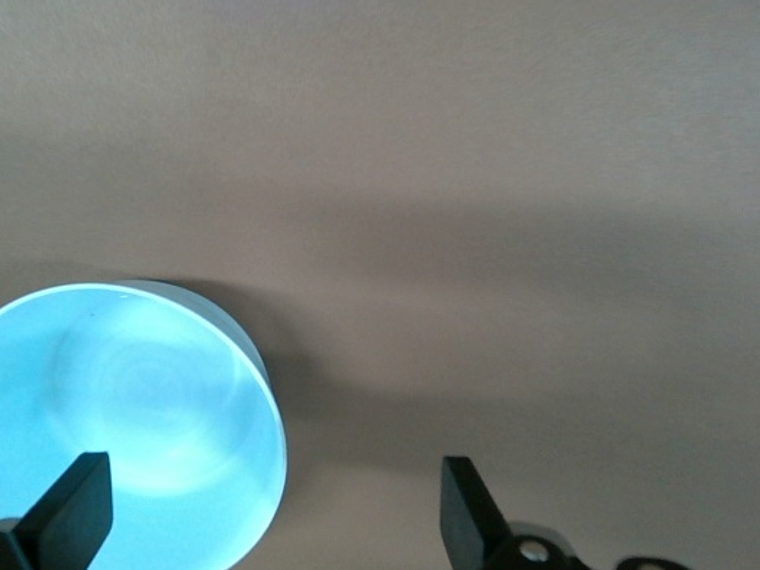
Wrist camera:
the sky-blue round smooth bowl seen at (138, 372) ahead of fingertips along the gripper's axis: 0.063 metres
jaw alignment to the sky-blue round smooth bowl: 0.061 metres left and 0.010 metres up
